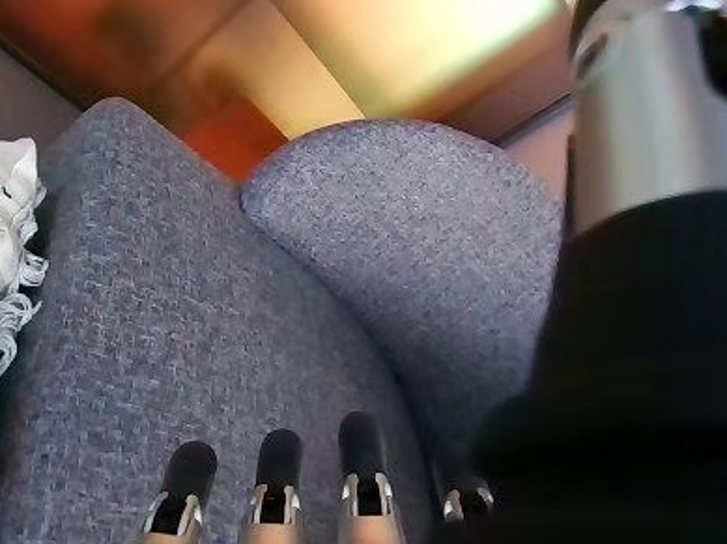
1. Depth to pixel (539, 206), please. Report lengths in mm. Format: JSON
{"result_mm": 810}
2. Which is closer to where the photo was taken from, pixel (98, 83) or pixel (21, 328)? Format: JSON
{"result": "pixel (21, 328)"}
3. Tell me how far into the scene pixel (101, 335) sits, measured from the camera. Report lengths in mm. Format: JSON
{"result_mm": 444}
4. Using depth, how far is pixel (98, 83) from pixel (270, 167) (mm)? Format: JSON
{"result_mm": 657}
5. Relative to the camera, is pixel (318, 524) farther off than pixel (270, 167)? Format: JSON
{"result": false}
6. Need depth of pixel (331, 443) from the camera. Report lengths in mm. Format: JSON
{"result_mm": 627}
